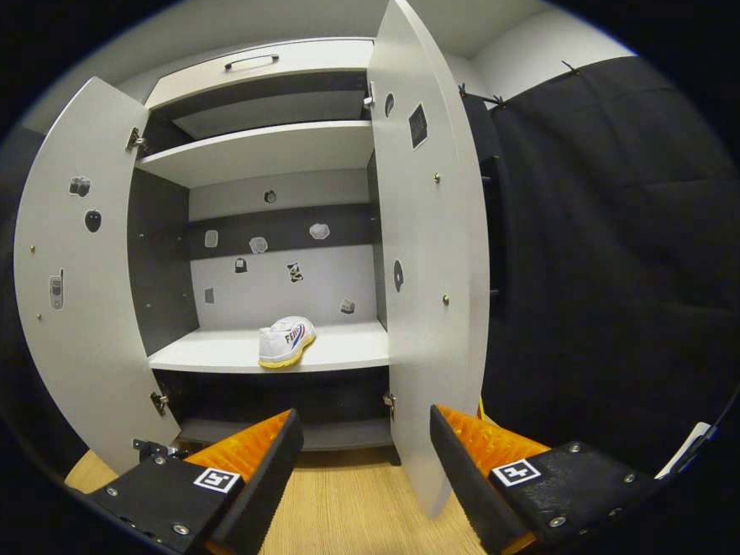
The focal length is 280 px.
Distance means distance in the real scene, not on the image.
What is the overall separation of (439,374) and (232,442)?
0.536ft

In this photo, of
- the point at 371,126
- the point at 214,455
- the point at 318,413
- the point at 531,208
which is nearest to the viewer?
the point at 214,455

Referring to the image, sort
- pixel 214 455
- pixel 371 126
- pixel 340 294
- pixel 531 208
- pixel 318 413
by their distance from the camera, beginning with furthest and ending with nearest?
pixel 531 208
pixel 340 294
pixel 318 413
pixel 371 126
pixel 214 455

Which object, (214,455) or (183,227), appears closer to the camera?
(214,455)

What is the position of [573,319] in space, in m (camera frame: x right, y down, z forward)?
(0.714, 0.157, 0.722)

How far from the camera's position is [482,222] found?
14.3 centimetres

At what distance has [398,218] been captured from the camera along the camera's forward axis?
292mm

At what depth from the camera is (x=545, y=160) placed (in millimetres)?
760

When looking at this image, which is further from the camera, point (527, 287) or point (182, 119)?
point (527, 287)

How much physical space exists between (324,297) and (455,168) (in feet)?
1.81

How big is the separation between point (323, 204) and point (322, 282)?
0.725 feet

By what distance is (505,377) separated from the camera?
0.94m

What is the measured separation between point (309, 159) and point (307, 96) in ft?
0.61

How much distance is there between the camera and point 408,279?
0.27m

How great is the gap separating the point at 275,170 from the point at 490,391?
3.850 ft

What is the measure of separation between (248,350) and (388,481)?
1.450ft

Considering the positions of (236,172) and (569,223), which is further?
(569,223)

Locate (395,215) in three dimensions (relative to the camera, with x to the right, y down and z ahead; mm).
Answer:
(30, -83, 305)

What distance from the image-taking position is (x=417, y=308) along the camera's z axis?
25.2cm

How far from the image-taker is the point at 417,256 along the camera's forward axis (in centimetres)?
24.0

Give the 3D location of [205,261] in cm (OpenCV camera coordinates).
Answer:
(-42.9, -5.1, 60.2)

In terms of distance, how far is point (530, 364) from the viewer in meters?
0.87

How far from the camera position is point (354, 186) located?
638 millimetres
